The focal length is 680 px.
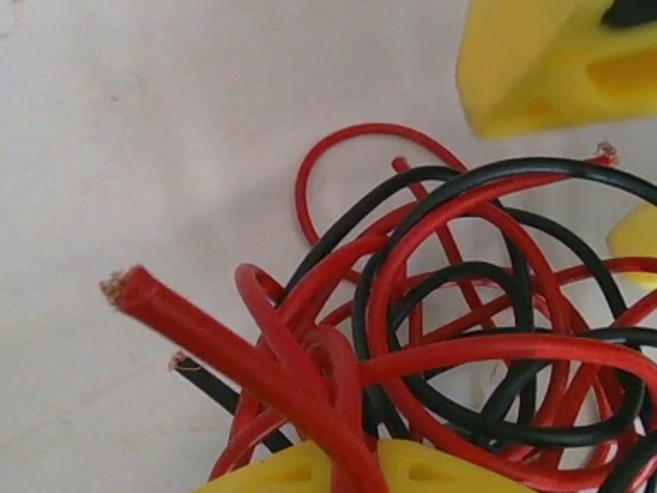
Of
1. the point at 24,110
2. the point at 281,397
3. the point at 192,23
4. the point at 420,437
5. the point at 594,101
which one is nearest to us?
the point at 281,397

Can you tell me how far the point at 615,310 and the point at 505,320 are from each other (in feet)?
0.11

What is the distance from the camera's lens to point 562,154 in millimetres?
216

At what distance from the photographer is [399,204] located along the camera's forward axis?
196mm

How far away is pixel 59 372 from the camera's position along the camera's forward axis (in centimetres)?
16.0

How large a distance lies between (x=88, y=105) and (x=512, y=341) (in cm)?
14.1

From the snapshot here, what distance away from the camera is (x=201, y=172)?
188mm

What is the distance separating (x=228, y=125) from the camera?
19.6 centimetres

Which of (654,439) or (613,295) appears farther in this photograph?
(613,295)

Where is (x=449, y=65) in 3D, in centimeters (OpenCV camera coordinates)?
(4.0, -6.1, 22.3)

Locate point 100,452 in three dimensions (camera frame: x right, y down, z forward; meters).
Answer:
(-0.051, 0.046, 0.155)

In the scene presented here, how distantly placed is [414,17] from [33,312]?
0.499 feet

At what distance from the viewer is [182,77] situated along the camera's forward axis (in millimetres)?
200

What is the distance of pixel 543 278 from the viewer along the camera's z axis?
147 mm

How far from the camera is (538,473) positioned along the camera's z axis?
0.12 metres

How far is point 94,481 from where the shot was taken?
152 mm

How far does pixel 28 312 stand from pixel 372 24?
0.453ft

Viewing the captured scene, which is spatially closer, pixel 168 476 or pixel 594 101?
pixel 594 101

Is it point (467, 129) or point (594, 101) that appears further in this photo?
point (467, 129)

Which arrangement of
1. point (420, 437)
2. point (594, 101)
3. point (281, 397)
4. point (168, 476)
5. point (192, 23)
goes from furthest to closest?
point (192, 23) > point (168, 476) > point (420, 437) > point (594, 101) > point (281, 397)

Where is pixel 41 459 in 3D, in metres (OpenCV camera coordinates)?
(-0.063, 0.047, 0.152)

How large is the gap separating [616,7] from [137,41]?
0.16 m

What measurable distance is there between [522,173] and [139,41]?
0.13 meters
